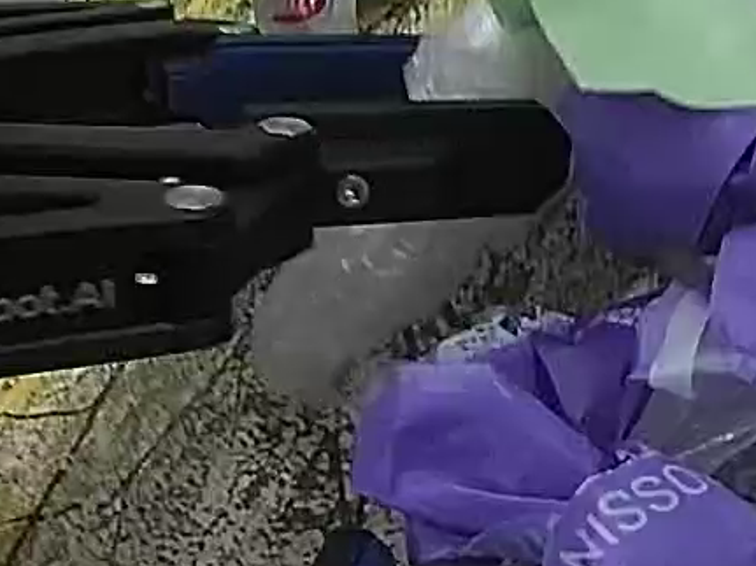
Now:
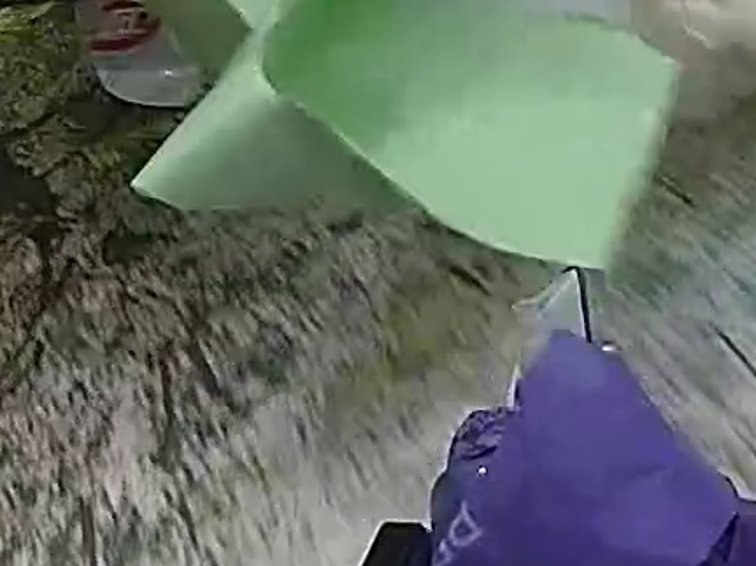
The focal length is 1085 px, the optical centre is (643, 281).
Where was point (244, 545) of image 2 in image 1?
hidden
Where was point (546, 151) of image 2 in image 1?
[752, 54]
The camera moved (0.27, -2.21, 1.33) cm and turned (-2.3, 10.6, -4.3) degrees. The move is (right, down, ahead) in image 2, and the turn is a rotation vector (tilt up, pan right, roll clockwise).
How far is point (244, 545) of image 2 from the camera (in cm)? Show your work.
Match in image 1: hidden, so can't triangulate
Depth ≈ 15.2 cm
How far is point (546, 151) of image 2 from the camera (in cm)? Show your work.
Match in image 1: (752, 54)
Lens distortion: small
Corrected for the turn = (752, 54) rotated by (2.3, -10.6, 4.3) degrees = (569, 10)
Disparity in y = 10 − 151 = -141 px
Pixels from centre = 10 − 281 = -271 px
Depth = (focal length × move down − pixels from centre × move ahead) / disparity = (1085 × (-2.21) − (-271) × 1.33) / (-141) = (-2397.85 − (-360.43)) / (-141) = -2037.42 / (-141) = 14.4 cm
